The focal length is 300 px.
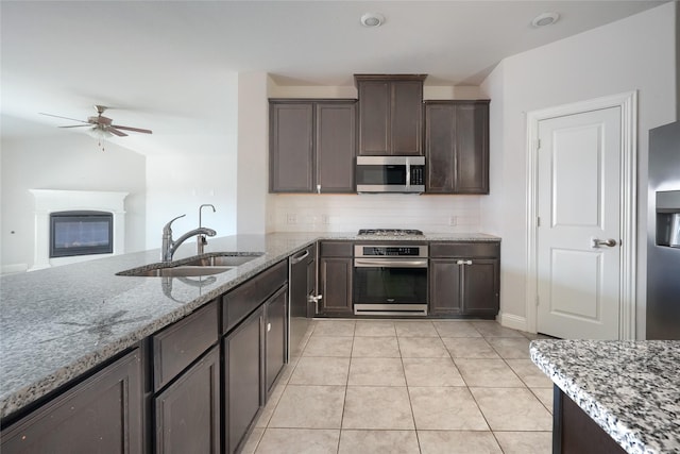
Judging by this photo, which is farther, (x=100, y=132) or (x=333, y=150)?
(x=100, y=132)

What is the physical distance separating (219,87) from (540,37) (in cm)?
345

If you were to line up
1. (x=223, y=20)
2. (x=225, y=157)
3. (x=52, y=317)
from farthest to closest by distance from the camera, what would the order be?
(x=225, y=157)
(x=223, y=20)
(x=52, y=317)

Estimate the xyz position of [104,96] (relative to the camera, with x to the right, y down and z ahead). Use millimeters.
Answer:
(-3159, -1754, 4031)

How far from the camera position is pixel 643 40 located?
2.30m

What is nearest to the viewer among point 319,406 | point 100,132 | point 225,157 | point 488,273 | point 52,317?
point 52,317

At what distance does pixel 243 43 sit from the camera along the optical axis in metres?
2.73

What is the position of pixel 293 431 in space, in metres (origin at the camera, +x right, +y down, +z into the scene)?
(-0.25, 1.08, 1.59)

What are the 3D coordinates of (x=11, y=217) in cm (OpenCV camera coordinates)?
(-634, -18, 579)

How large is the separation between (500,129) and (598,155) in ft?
2.85

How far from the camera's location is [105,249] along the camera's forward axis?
6832 mm

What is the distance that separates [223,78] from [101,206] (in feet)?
17.1

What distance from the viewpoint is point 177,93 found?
3922mm

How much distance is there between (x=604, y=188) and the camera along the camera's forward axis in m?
2.47

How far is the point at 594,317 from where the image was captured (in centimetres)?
253

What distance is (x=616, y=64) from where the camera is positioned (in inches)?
95.0

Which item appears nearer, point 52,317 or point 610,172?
point 52,317

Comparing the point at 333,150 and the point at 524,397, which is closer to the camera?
the point at 524,397

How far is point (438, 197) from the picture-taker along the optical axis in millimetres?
3699

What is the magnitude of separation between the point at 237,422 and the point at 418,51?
3185 mm

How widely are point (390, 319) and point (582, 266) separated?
1.79 meters

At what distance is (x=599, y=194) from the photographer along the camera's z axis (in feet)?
8.16

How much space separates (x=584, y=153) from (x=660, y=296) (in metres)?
1.25
